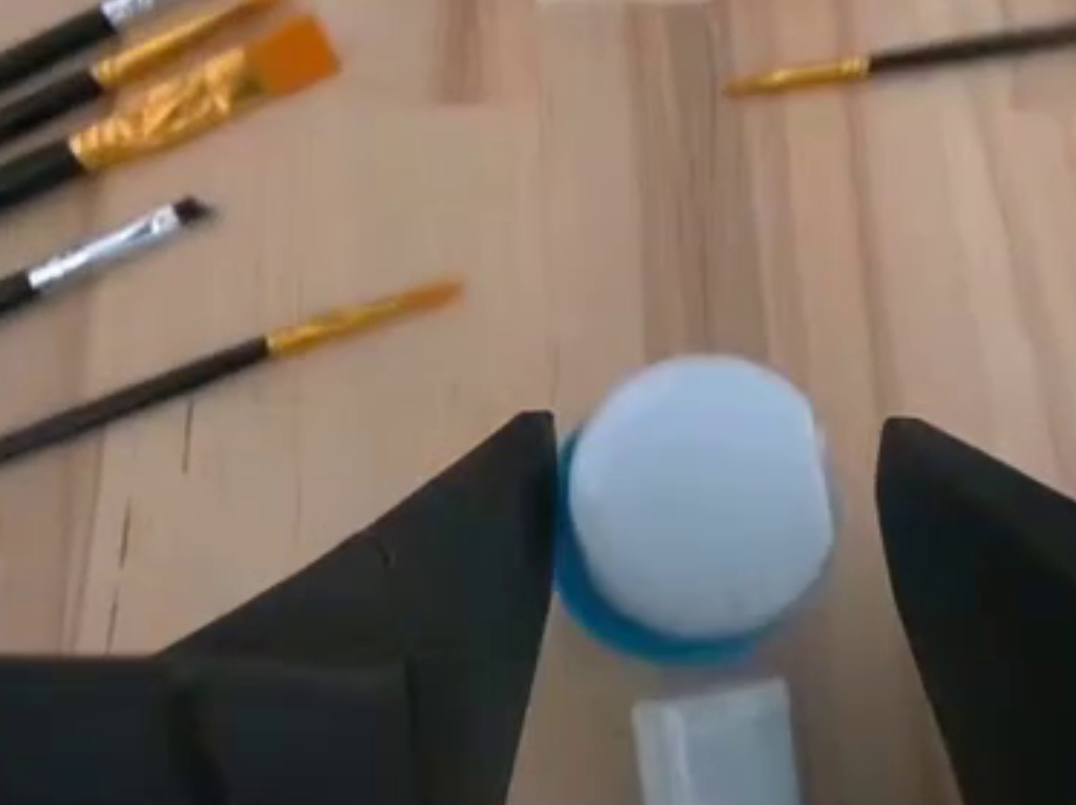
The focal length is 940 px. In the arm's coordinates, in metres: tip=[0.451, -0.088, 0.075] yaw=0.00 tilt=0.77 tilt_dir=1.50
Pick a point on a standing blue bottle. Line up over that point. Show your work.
Standing blue bottle: at (696, 532)
Going straight down, the gripper lands at: (734, 512)
Offset right in the picture ≈ -0.007 m
Offset up in the picture ≈ -0.006 m
Picture right, in the arm's axes = (cos(yaw), sin(yaw)) = (cos(0.00), sin(0.00)) = (1.000, 0.000)
Picture up, in the arm's axes = (-sin(yaw), cos(yaw)) = (0.000, 1.000)
Move = offset right × picture right + offset up × picture up = -0.007 × (1.000, 0.000) + (-0.006) × (0.000, 1.000) = (-0.007, -0.006) m
Target = tip + move = (0.451, -0.088) + (-0.007, -0.006) = (0.444, -0.094) m
Length of the move = √((-0.007)² + (-0.006)²) = 0.009 m
Lined up already (within 0.02 m)? 0.009 < 0.02, so yes
